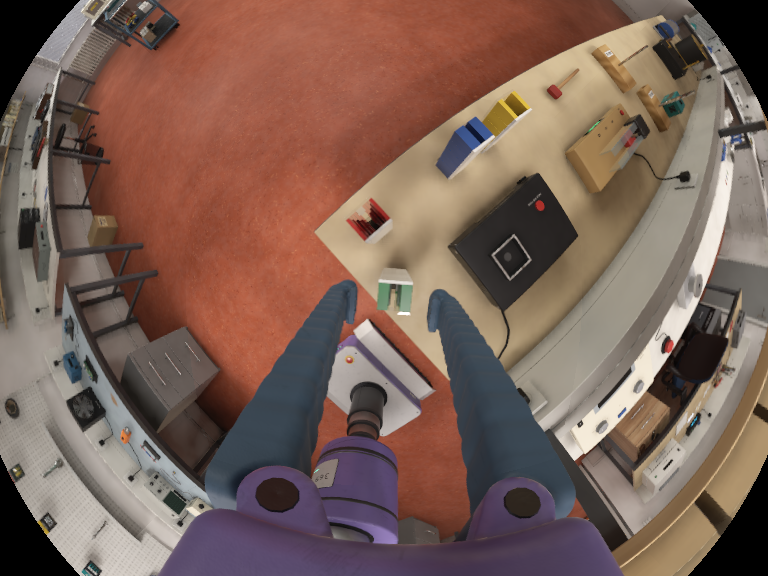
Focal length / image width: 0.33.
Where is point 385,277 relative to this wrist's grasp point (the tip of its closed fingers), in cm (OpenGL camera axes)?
(-0.8, 3.5, -5.8)

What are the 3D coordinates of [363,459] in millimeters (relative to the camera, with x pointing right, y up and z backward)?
(-63, -530, -654)

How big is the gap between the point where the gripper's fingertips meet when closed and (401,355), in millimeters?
1163

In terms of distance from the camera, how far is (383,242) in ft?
1.62

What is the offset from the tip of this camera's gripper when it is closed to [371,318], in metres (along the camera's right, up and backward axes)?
(-0.081, -0.151, -1.105)

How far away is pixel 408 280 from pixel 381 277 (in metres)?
0.04

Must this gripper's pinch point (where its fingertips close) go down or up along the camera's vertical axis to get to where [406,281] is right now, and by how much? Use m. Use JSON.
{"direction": "up", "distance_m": 0.029}

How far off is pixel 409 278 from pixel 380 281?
0.178ft

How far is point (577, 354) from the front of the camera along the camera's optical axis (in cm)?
39.6

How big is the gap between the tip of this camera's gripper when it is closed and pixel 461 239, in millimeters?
209

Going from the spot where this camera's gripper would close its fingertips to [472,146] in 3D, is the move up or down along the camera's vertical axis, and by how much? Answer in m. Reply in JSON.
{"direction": "up", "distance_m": 0.218}

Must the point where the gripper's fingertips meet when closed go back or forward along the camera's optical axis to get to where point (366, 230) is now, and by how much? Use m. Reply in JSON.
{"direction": "forward", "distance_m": 0.082}

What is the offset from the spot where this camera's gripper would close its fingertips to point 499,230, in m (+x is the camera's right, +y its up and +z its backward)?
(0.198, 0.124, -0.113)

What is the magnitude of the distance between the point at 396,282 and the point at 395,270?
13.2cm

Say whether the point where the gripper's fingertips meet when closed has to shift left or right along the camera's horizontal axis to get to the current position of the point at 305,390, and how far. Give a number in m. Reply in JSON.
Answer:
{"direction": "left", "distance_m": 0.039}

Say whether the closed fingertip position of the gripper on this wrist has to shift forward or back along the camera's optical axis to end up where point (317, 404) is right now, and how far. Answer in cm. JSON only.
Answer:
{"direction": "back", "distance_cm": 20.4}

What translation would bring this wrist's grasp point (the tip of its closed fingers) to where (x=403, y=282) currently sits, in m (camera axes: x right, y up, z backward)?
(0.016, 0.028, -0.034)

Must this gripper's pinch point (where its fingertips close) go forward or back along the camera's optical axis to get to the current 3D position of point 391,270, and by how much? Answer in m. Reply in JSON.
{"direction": "forward", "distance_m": 0.158}

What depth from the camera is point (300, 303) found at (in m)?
1.41

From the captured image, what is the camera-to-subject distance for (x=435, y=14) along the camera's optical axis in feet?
3.33
